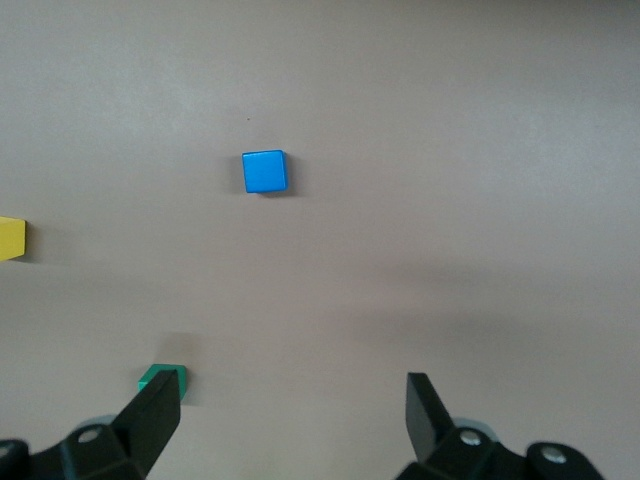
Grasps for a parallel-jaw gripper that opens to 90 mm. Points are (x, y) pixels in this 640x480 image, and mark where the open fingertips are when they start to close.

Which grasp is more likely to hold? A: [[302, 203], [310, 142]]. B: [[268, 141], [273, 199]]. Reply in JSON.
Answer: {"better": "B", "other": "misses"}

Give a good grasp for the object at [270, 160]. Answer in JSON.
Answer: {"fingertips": [[239, 173], [295, 169]]}

